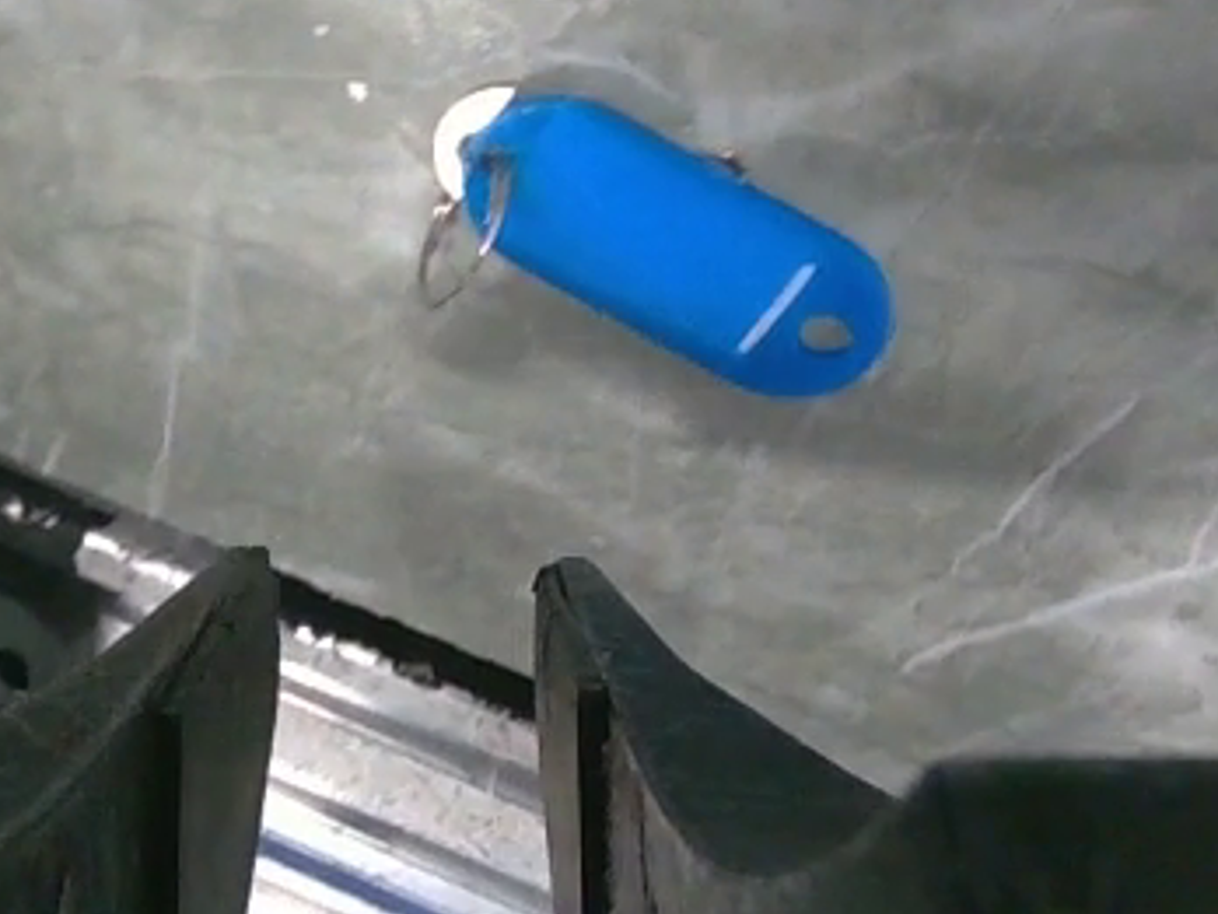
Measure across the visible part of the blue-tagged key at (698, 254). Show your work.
Real size ≈ 5.2 cm
Edges: (434, 165), (892, 321)
Apparent size = sqrt((892 - 434)^2 + (321 - 165)^2) = 484 px
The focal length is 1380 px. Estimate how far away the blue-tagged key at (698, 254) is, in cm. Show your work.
Depth = focal length * real size / apparent size = 1380 * 5.2 / 484 = 14.8 cm
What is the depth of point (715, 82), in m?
0.14
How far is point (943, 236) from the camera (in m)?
0.14
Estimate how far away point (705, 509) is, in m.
0.17
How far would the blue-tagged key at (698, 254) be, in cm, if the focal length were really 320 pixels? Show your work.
Depth = focal length * real size / apparent size = 320 * 5.2 / 484 = 3.4 cm
